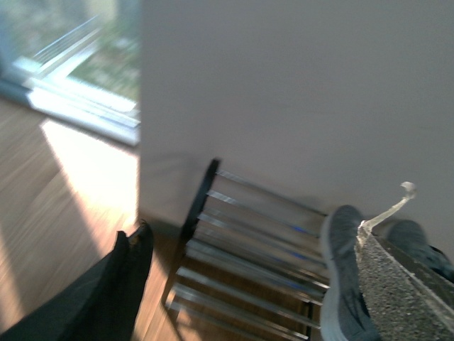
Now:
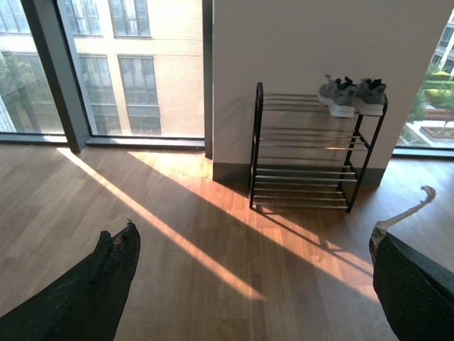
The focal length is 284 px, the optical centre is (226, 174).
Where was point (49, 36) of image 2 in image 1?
out of view
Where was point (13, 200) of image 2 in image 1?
out of view
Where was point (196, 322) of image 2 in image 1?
hidden
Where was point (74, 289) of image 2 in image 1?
on the gripper
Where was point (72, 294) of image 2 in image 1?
on the gripper
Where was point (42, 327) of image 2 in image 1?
on the gripper
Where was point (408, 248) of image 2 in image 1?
on the gripper
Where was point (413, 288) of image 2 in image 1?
on the gripper
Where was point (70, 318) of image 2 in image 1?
on the gripper
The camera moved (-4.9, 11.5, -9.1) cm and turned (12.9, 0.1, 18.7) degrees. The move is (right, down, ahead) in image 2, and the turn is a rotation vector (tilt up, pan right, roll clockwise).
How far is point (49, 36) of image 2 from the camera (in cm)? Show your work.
In image 1: out of view, so can't triangulate
Depth ≈ 132.6 cm
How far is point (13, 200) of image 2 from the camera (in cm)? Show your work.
In image 1: out of view, so can't triangulate
Depth ≈ 125.5 cm
